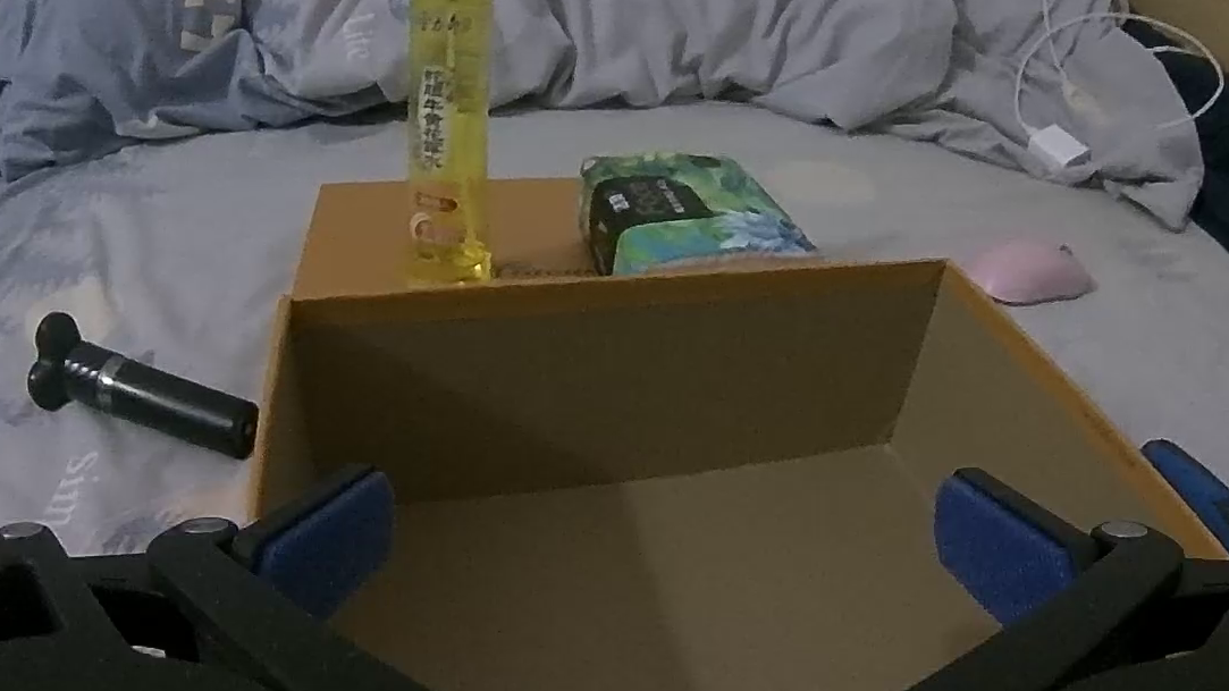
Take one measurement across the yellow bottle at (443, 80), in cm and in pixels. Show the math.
Real span ≈ 3.7 cm
Opposite edges: (409, 80), (488, 80)
Apparent span = 488 - 409 = 79 px
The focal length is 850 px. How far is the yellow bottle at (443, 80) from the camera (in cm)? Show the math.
Distance from the camera = focal length × real span / apparent span = 850 × 3.7 / 79 = 39.8 cm
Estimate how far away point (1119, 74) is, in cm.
91.5
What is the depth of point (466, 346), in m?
0.323
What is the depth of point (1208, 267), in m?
0.695
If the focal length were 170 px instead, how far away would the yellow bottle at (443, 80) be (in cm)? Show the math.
Distance from the camera = focal length × real span / apparent span = 170 × 3.7 / 79 = 8.0 cm
